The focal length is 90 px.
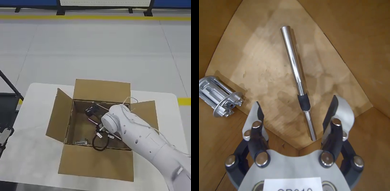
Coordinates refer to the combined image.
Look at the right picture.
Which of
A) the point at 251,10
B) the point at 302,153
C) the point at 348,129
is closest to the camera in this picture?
the point at 348,129

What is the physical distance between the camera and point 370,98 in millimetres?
172

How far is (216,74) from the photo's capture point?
174 mm

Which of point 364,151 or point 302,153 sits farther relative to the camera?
point 302,153

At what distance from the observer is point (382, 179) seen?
97mm

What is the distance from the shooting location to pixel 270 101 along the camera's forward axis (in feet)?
0.635

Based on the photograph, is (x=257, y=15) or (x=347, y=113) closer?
(x=347, y=113)

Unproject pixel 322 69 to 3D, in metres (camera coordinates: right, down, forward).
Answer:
(0.051, -0.048, 0.163)

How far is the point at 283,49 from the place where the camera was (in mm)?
152

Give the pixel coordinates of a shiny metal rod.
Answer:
(293, 63)

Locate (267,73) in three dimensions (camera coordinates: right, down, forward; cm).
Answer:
(-5.3, -4.1, 17.0)

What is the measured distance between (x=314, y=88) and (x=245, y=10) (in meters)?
0.180

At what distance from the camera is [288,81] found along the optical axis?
17.5 centimetres

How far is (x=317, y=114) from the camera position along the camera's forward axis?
20.3cm

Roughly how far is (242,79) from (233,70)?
0.91 inches

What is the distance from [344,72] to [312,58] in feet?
0.226

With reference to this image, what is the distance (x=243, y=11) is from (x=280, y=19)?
6.1 centimetres

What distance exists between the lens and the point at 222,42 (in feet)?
0.494
